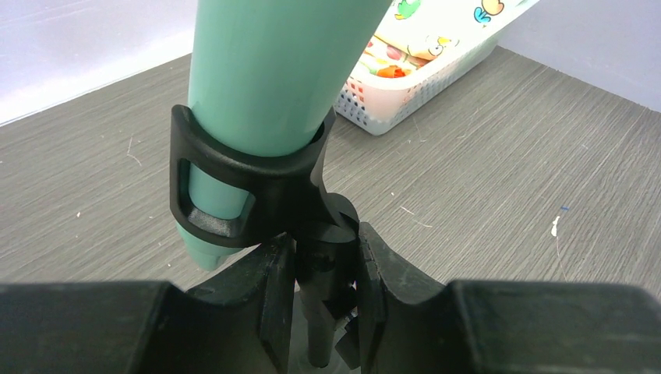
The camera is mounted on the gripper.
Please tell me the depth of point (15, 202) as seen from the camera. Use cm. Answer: 35.0
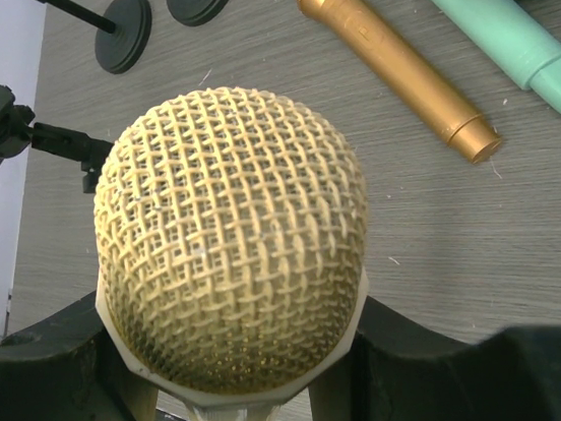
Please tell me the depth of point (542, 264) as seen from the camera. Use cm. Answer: 29.3
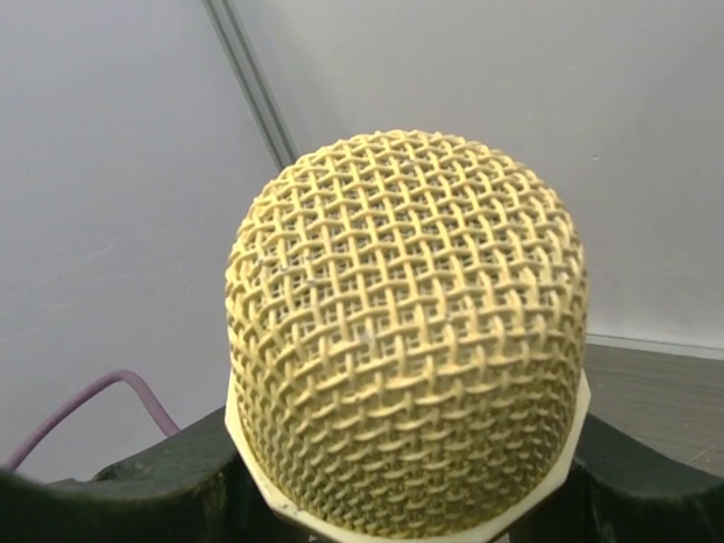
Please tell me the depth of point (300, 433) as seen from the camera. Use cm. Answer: 6.2
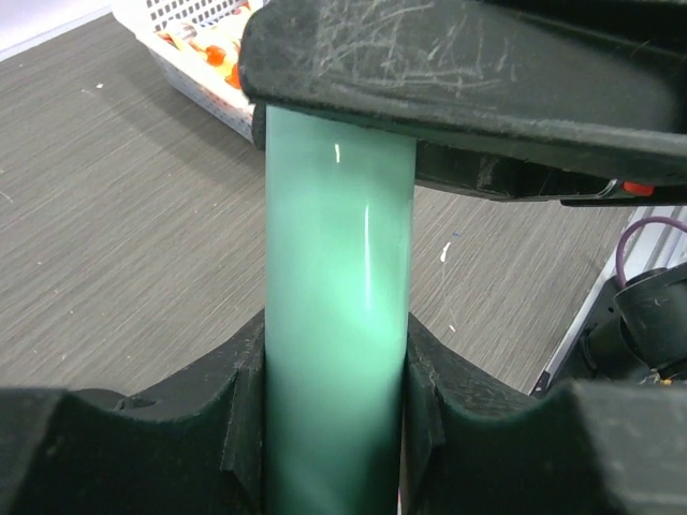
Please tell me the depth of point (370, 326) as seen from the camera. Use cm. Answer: 9.5
